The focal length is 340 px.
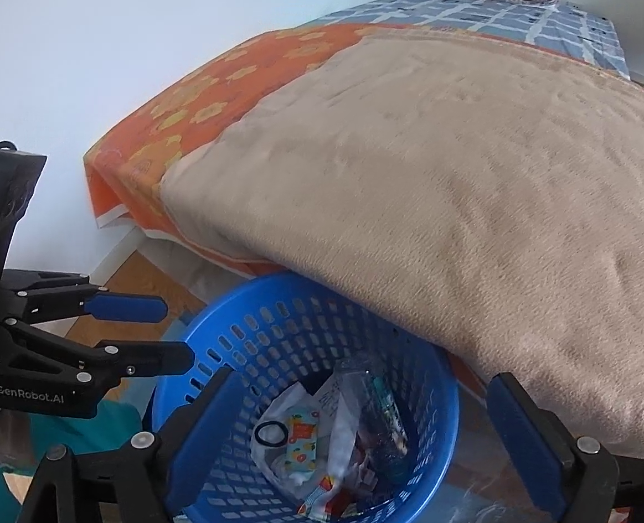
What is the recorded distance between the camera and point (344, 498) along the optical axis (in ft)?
1.090

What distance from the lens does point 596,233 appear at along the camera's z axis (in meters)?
0.190

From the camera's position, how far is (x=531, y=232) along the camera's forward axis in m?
0.205

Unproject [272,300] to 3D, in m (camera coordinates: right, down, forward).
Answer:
(-0.049, 0.038, 0.333)

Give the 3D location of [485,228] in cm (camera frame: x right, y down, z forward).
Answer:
(11.4, -2.4, 21.8)

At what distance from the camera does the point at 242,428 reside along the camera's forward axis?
37.1 centimetres

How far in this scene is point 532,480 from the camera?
63 mm

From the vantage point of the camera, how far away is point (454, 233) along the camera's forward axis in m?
0.223

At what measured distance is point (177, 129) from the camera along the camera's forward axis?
0.493 meters

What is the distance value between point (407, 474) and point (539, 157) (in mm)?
367

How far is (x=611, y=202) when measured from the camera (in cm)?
20.2

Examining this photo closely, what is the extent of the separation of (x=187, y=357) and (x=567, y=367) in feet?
0.701

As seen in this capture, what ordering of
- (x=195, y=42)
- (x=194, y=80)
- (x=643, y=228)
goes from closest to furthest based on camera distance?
1. (x=643, y=228)
2. (x=194, y=80)
3. (x=195, y=42)

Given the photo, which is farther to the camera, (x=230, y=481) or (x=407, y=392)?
(x=407, y=392)

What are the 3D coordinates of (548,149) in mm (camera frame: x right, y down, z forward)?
(206, -108, 253)

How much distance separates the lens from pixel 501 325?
0.572 ft

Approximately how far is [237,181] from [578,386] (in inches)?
12.72

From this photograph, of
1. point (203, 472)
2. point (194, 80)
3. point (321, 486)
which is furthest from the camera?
point (194, 80)

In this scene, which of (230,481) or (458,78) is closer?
(230,481)

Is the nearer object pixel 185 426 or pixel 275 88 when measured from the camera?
pixel 185 426

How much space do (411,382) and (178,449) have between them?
0.979 ft

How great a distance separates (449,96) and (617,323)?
0.294 metres

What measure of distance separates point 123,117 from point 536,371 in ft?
3.060
